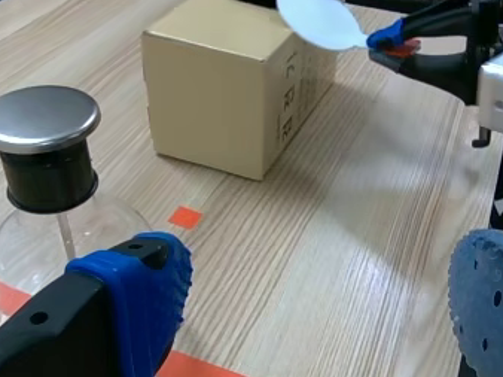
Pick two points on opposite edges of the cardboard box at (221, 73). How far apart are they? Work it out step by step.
True size ≈ 13.3 cm
Endpoints: (173, 11), (282, 150)
Apparent size = √((282 - 173)² + (150 - 11)²) = 177 px
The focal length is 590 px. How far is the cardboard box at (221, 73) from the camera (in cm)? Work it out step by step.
Depth = focal length × true size / apparent size = 590 × 13.3 / 177 = 44.3 cm
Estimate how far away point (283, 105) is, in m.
0.446
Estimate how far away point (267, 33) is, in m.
0.418
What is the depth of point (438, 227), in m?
0.426
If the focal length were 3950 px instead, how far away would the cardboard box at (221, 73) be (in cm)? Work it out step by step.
Depth = focal length × true size / apparent size = 3950 × 13.3 / 177 = 296.8 cm
